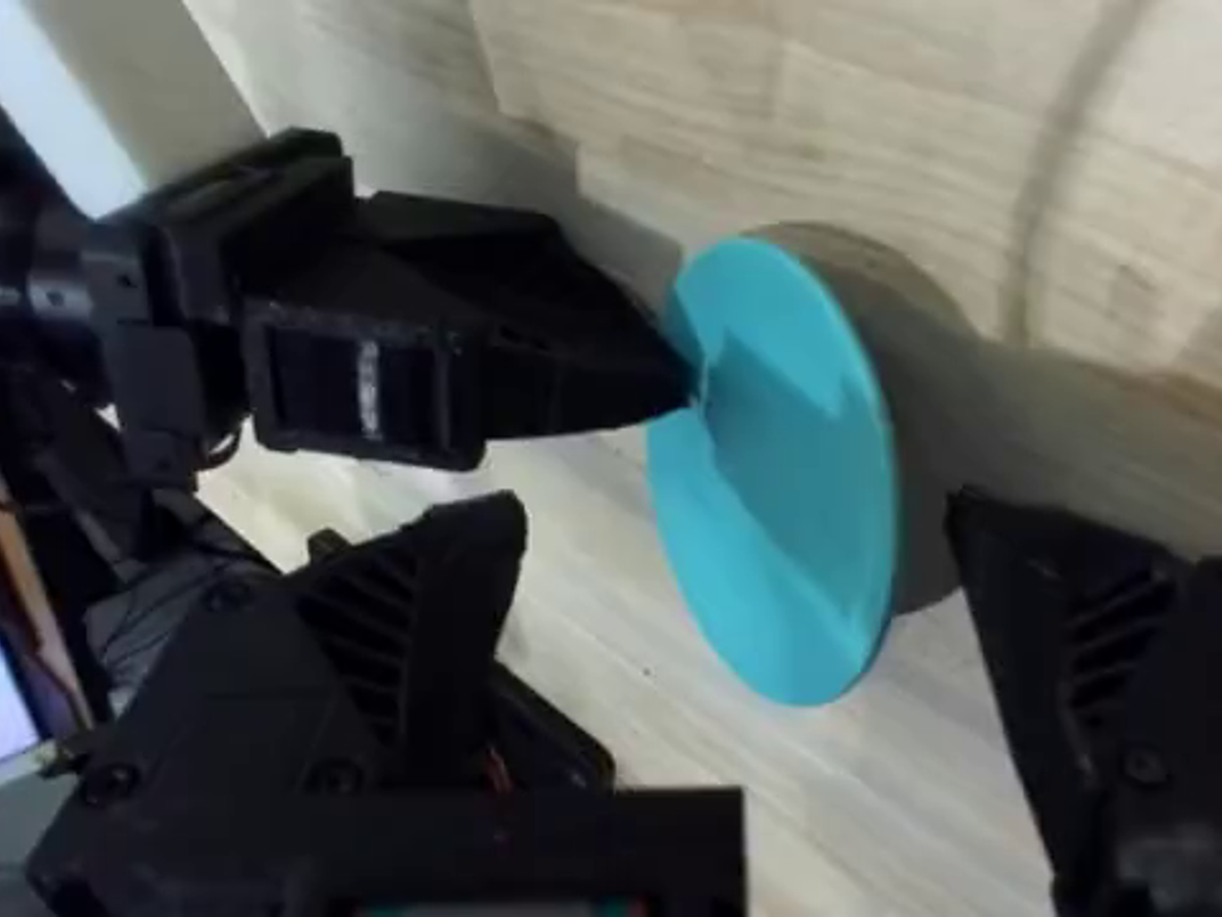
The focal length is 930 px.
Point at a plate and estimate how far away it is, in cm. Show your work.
Position in the image: (790, 510)
Edges: (773, 245), (773, 699)
Size in pixels = 699 - 245 = 454 px
Actual size ~ 11.1 cm
Distance from the camera = focal length * actual size / size in pixels = 930 * 11.1 / 454 = 22.7 cm
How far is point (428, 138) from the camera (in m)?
0.297
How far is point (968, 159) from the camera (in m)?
0.193
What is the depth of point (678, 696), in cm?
33.9
